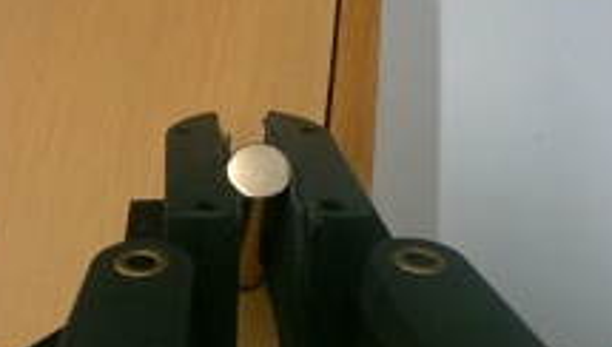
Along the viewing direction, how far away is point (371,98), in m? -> The camera is separated from point (371,98) by 0.12 m.
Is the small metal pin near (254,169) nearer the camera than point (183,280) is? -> no
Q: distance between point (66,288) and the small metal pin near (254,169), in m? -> Measured in 3D, the distance from point (66,288) to the small metal pin near (254,169) is 0.04 m.
